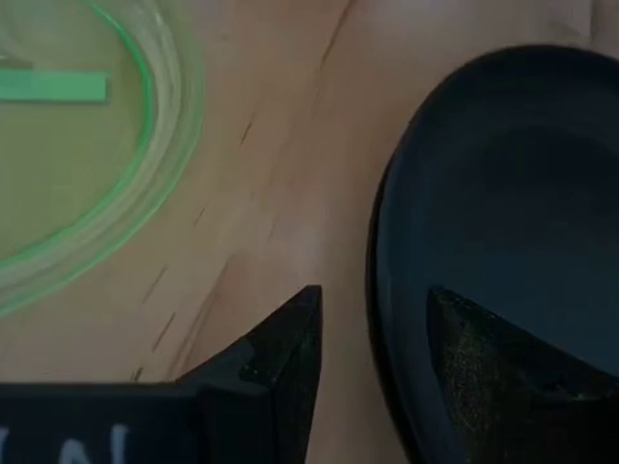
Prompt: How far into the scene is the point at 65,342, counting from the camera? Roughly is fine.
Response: 0.12 m

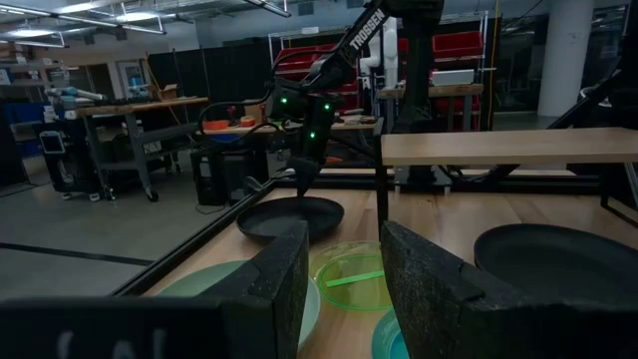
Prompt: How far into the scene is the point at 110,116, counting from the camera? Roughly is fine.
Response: 3.52 m

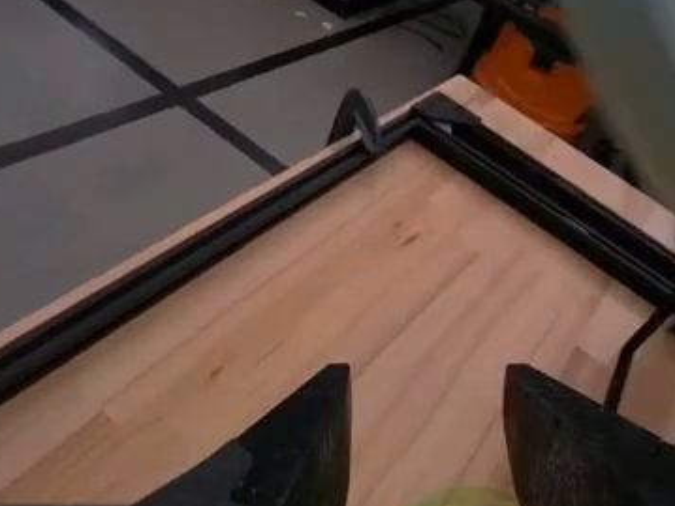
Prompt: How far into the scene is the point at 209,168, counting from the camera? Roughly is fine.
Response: 1.81 m

